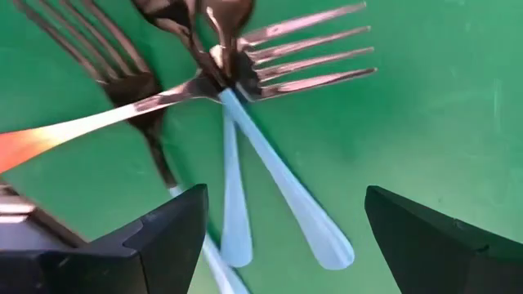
Q1. In this picture, the orange-handled fork at x=56, y=134 is left of the gripper or right?
A) right
B) left
A1. B

Q2. For this image, determine the depth of the orange-handled fork at x=56, y=134.
A) 3.8 cm
B) 14.1 cm
C) 7.3 cm
A2. B

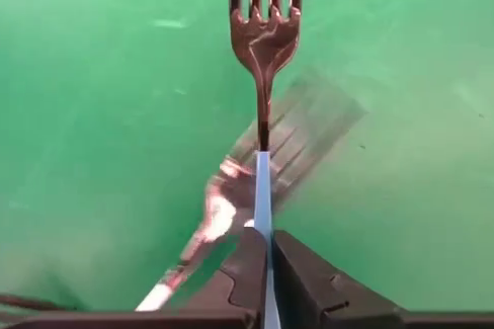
Q3. For this image, determine the depth of the blue-handled fork at x=264, y=61.
A) 10.1 cm
B) 20.2 cm
A3. A

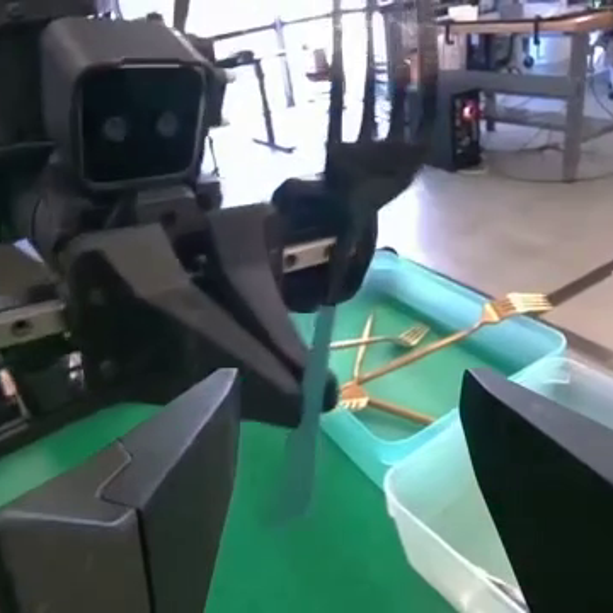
Q4. For this image, determine the depth of the fork at x=312, y=401.
A) 13.9 cm
B) 54.7 cm
C) 108.3 cm
D) 27.6 cm
A4. A

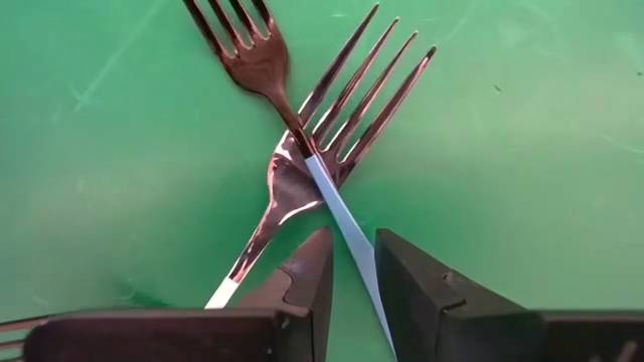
Q5. For this image, determine the depth of the pale-handled fork at x=346, y=231.
A) 6.3 cm
B) 11.7 cm
A5. B

